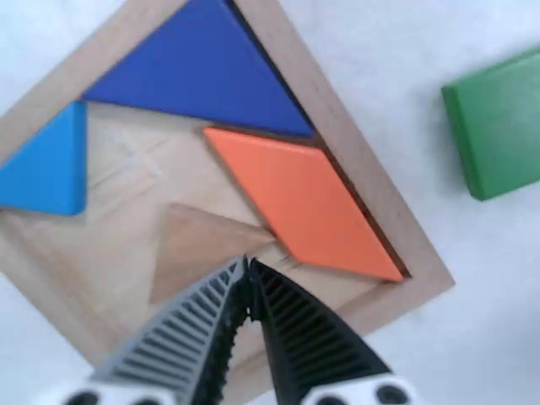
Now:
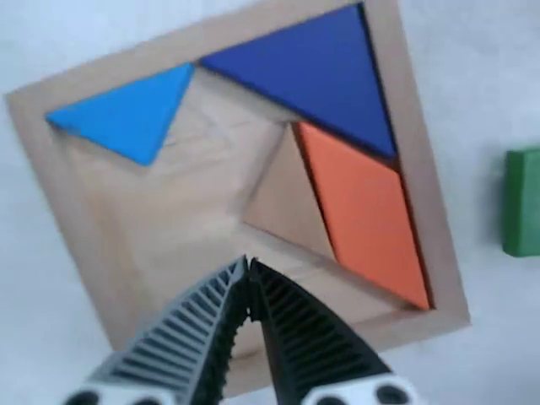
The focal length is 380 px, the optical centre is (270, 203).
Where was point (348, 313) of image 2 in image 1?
[324, 301]
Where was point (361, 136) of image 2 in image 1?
[270, 123]
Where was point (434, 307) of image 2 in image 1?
[408, 275]
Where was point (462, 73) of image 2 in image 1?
[365, 19]
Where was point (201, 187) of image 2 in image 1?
[139, 219]
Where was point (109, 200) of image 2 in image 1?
[60, 255]
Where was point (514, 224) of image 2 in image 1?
[469, 165]
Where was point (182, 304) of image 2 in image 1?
on the gripper
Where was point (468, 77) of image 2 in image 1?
[373, 20]
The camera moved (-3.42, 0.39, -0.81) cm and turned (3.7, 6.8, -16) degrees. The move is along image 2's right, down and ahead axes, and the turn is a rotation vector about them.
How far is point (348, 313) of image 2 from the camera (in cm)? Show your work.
In image 1: (324, 301)
Lens distortion: small
Without the rotation = (324, 301) rotated by (-3.7, -6.8, 16) degrees = (247, 332)
Disparity in x = 247 - 348 = -101 px
Pixels from centre = 247 - 270 = -23 px
Depth = (focal length * move right - pixels from centre * move ahead) / disparity = (380 * (-3.42) - (-23) * (-0.81)) / (-101) = (-1299.6 - 18.63) / (-101) = -1318.23 / (-101) = 13.1 cm
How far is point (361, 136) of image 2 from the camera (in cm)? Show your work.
In image 1: (270, 123)
Lens distortion: small
Without the rotation = (270, 123) rotated by (-3.7, -6.8, 16) degrees = (244, 145)
Disparity in x = 244 - 361 = -117 px
Pixels from centre = 244 - 270 = -26 px
Depth = (focal length * move right - pixels from centre * move ahead) / disparity = (380 * (-3.42) - (-26) * (-0.81)) / (-117) = (-1299.6 - 21.06) / (-117) = -1320.66 / (-117) = 11.3 cm
